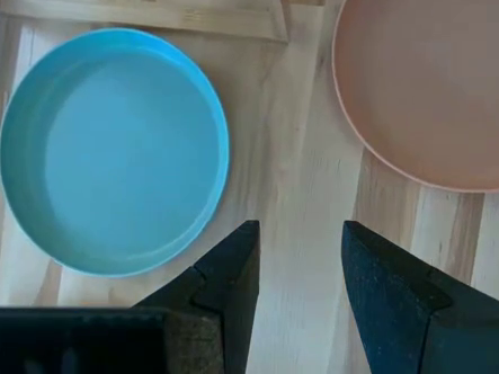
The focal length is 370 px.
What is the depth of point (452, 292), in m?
0.065
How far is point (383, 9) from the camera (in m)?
0.264
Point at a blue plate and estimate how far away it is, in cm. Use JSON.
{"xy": [114, 150], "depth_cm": 29.2}
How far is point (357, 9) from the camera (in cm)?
25.8
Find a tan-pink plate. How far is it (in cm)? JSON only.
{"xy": [481, 52], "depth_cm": 25.7}
